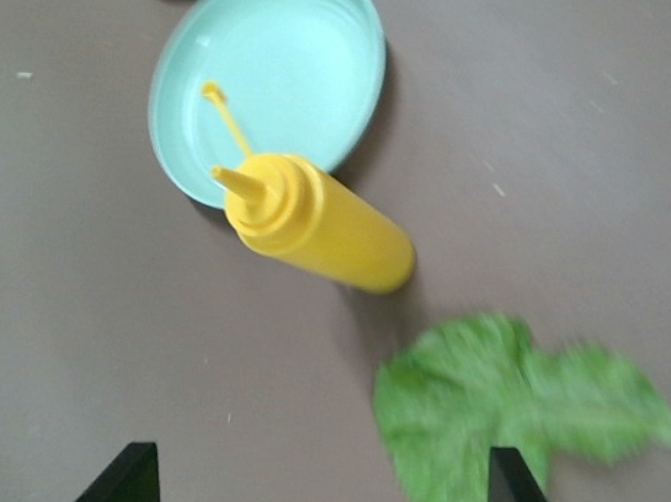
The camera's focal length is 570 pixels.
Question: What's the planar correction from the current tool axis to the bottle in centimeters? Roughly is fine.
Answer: left 2; up 7

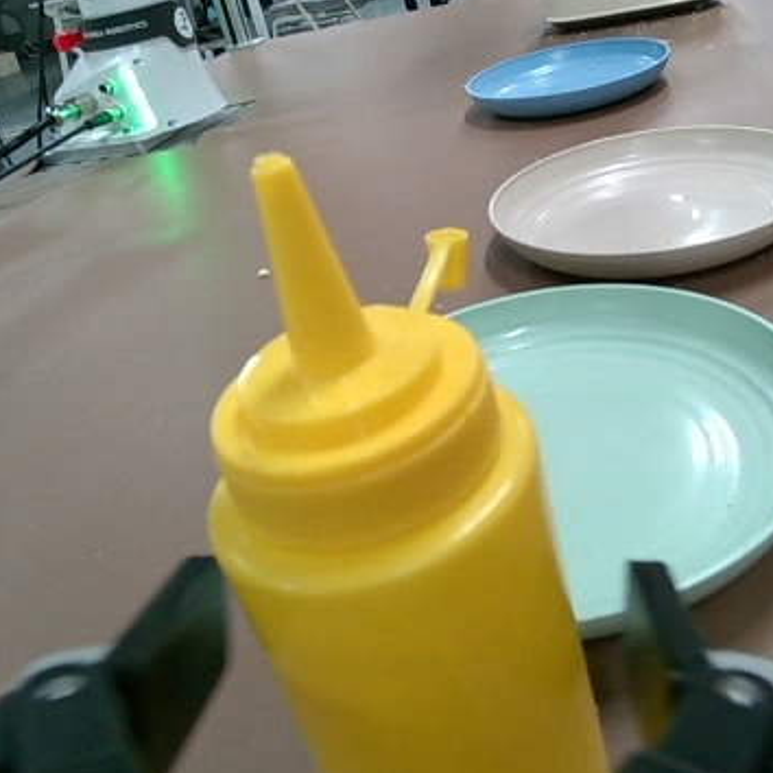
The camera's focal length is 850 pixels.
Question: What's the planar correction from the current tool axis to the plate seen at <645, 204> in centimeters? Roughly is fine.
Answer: right 11; up 7

